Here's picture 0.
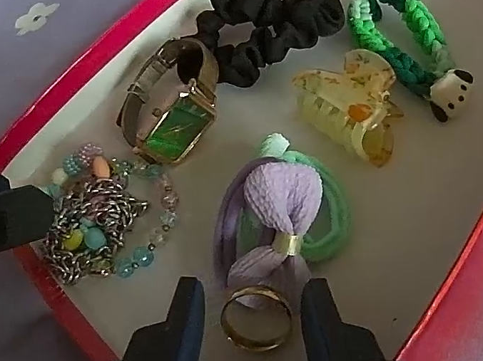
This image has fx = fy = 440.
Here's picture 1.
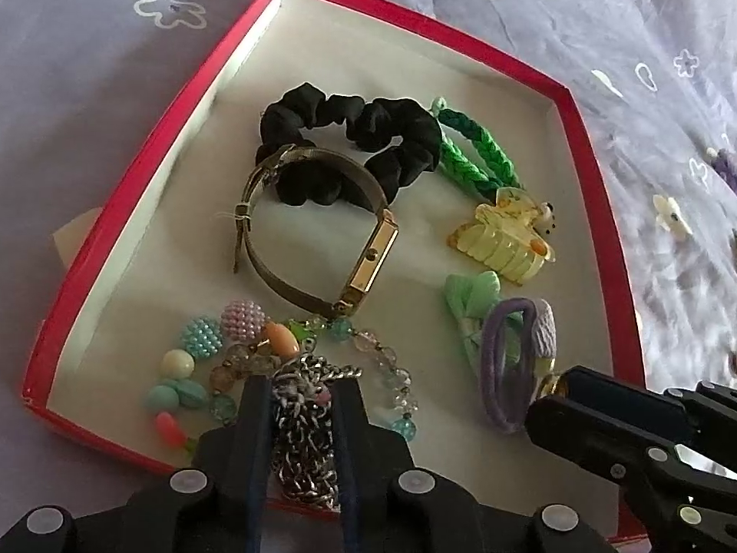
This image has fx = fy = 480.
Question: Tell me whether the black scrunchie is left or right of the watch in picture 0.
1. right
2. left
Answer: 1

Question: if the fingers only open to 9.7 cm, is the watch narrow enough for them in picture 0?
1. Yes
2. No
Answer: 1

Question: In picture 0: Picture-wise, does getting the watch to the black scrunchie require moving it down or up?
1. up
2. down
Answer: 1

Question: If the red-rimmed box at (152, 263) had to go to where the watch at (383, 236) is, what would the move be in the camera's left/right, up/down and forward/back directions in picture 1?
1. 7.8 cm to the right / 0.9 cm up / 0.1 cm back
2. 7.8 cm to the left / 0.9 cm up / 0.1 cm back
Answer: 1

